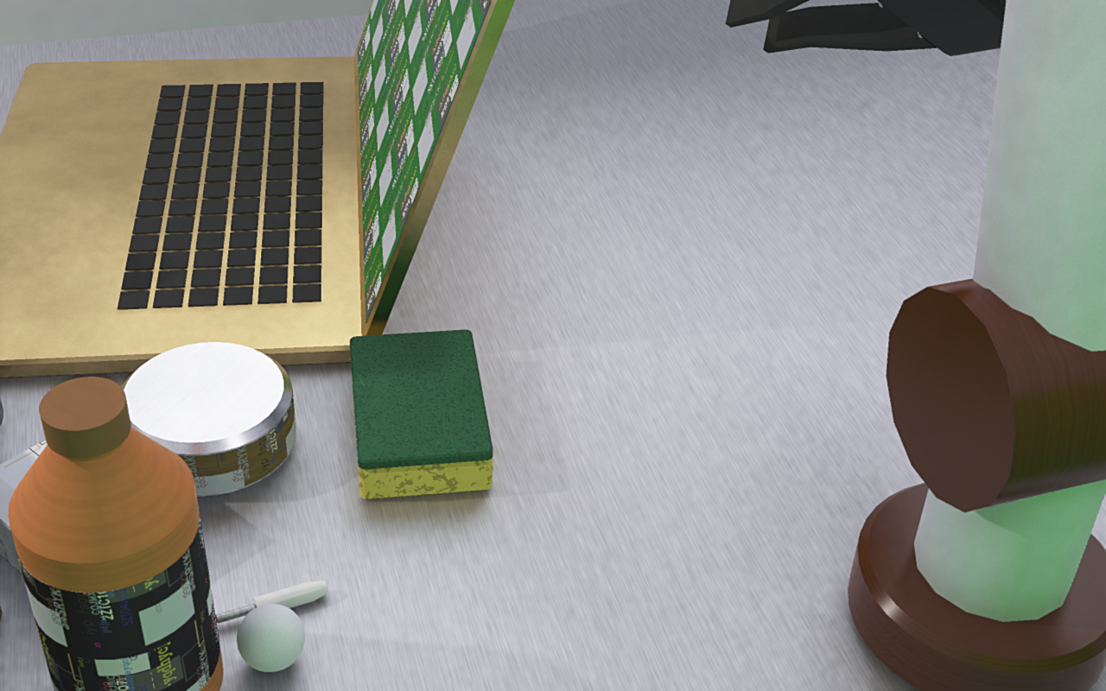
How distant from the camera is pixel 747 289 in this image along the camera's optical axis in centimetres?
84.9

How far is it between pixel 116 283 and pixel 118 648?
1.040 ft

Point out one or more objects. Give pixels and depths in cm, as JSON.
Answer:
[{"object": "sponge", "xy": [419, 415], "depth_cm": 70.7}, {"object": "laptop", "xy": [229, 193], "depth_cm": 88.9}]

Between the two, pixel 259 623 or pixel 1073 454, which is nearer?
pixel 1073 454

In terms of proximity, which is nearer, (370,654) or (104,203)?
(370,654)

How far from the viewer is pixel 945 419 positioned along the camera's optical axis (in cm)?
55.5

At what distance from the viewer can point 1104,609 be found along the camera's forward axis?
2.003 ft

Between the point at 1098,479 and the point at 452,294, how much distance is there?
0.400 meters

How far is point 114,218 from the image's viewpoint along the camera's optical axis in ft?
2.831

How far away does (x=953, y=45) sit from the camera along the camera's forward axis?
0.693 m

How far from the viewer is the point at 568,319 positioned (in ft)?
2.688

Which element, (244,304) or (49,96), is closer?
(244,304)

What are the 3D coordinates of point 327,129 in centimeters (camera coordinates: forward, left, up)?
(95.7, 15.0, 14.4)

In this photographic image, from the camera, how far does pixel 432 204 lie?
723 millimetres

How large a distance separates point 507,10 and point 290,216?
0.856ft

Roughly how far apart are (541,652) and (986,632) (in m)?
0.188

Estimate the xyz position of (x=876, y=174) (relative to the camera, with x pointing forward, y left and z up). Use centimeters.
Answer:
(96.2, -21.7, 11.5)

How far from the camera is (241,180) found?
901mm
